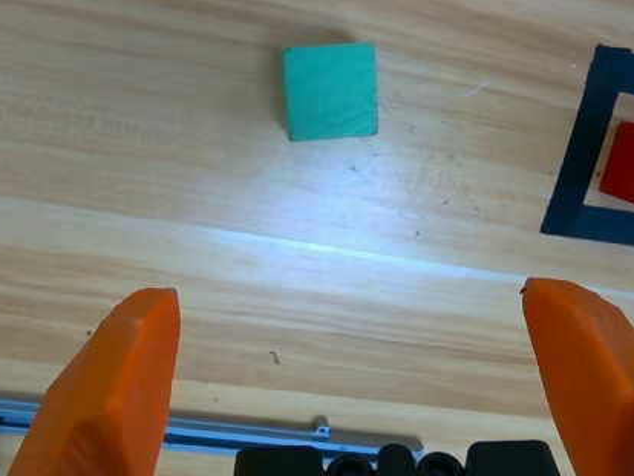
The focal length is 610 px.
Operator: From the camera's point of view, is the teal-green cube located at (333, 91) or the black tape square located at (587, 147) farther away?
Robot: black tape square
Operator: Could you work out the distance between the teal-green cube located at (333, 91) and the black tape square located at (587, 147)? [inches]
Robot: 6.1
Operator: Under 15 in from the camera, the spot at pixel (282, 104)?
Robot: Yes.
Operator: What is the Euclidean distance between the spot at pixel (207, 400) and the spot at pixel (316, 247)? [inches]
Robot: 4.4
